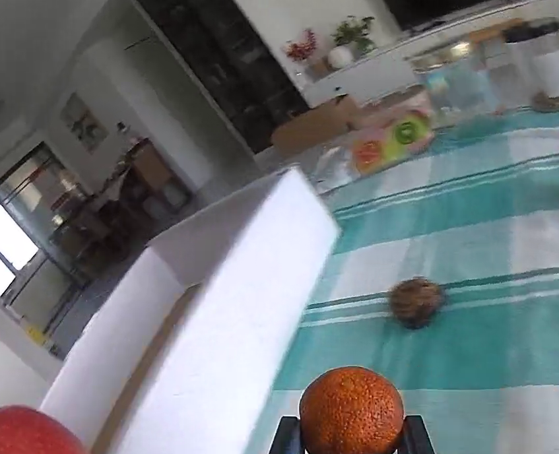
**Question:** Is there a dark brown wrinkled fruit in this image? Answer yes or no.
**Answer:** Yes.

